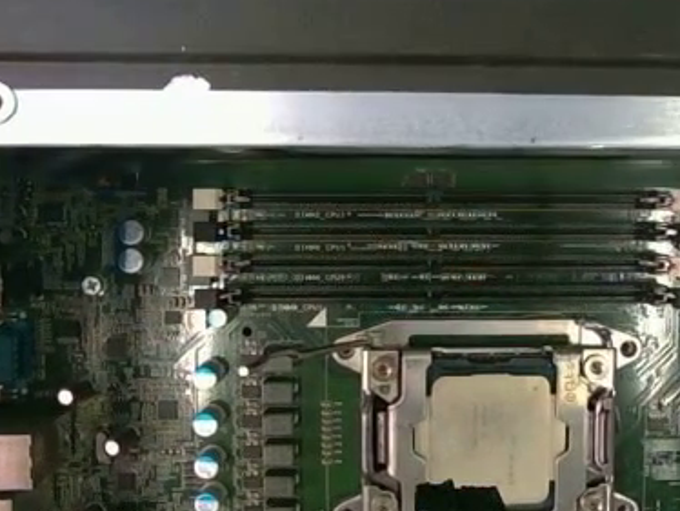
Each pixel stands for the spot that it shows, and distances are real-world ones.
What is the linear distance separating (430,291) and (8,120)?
16.6 cm

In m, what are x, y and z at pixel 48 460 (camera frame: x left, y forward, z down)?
(0.091, 0.237, 0.065)

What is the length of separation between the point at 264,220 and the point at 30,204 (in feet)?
0.257

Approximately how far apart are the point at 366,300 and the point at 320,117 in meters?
0.156

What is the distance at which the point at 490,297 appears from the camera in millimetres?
237

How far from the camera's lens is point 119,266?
0.247 metres

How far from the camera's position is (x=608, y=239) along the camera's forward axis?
0.761 feet

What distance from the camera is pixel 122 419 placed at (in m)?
0.251

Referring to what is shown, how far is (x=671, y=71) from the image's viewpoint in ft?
0.277

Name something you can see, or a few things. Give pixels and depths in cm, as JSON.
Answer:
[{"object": "cpu", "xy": [491, 431], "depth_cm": 23.4}]

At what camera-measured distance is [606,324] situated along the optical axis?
0.776 ft

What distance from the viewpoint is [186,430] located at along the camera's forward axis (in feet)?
0.818

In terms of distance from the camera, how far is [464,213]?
0.774 ft

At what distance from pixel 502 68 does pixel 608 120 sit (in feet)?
0.048

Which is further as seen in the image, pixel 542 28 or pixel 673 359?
pixel 673 359

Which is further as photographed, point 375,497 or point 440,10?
point 375,497

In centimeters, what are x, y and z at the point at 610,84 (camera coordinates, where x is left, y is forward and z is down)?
(-3.3, 8.5, -2.1)
